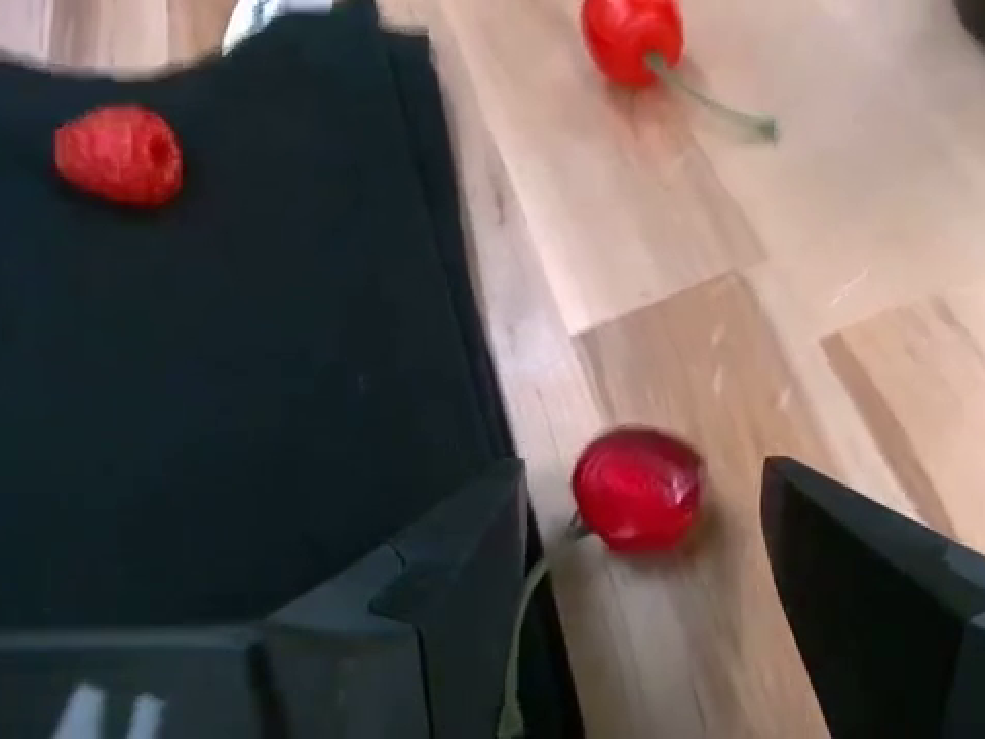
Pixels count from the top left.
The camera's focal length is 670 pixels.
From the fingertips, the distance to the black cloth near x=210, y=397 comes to 9.1 cm.
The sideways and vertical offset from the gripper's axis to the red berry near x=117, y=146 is 12.8 cm left and 5.1 cm up.
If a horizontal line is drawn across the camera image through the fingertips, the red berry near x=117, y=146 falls above it.
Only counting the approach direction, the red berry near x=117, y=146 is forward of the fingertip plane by 7.6 cm.
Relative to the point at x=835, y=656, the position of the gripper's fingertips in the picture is higher.
